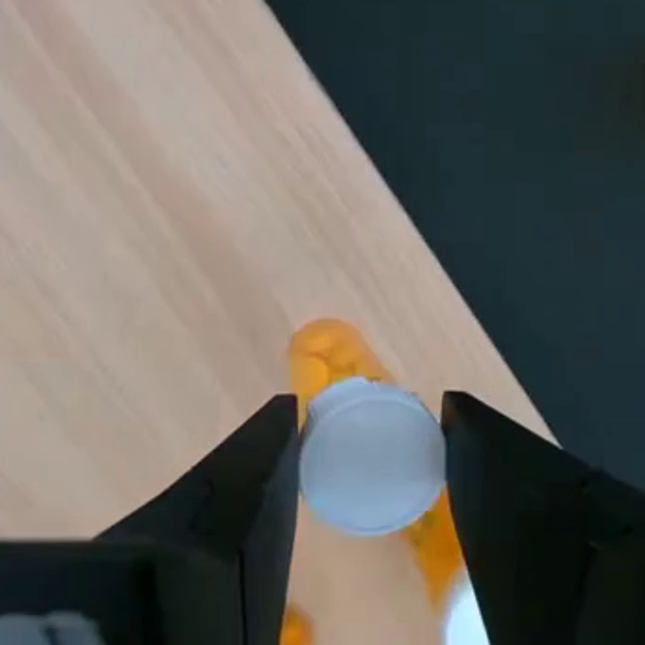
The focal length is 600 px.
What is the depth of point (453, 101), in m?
0.244
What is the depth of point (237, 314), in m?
0.203
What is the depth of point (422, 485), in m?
0.099
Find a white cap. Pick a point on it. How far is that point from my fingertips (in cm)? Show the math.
Where the fingertips would meet: at (369, 415), depth: about 10.9 cm
White cap: at (373, 446), depth: about 9.8 cm
Ahead = object depth - fingertip depth = 9.8 - 10.9 = -1.1 cm
Right of the fingertips: about 0.0 cm
Down from the fingertips: about 0.3 cm
Total distance = sqrt(ahead^2 + right^2 + down^2) = sqrt((-1.1)^2 + 0.0^2 + 0.3^2) = 1.1 cm
